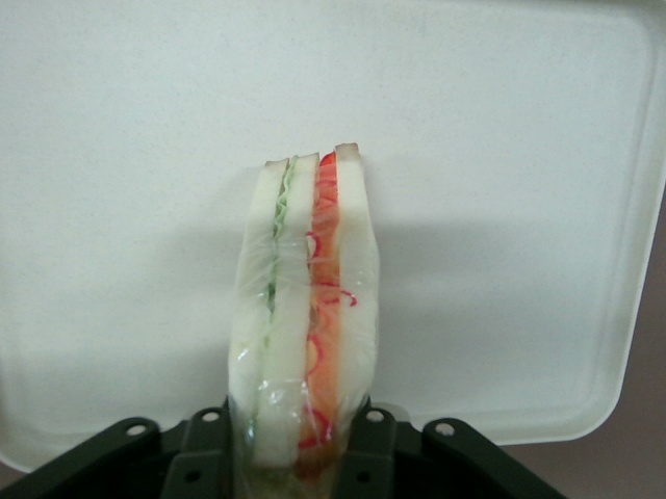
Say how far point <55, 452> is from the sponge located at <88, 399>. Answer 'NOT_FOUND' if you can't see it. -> NOT_FOUND
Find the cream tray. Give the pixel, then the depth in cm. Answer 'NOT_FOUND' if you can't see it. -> <500, 155>, 21.5cm
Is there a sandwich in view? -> yep
